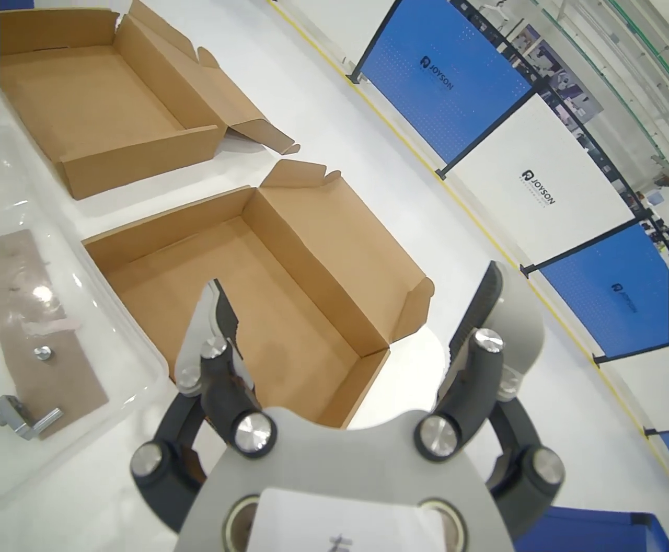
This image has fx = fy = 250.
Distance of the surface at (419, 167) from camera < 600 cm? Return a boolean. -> True
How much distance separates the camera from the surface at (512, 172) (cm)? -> The surface at (512, 172) sits about 253.7 cm away.
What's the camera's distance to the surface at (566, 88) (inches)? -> It's about 88.2 in away.
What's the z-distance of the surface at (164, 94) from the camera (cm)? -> Its depth is about 40.8 cm.
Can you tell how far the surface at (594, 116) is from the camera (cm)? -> The camera is 226.6 cm from the surface at (594, 116).
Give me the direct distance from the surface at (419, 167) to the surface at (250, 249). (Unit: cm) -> About 279.1 cm.
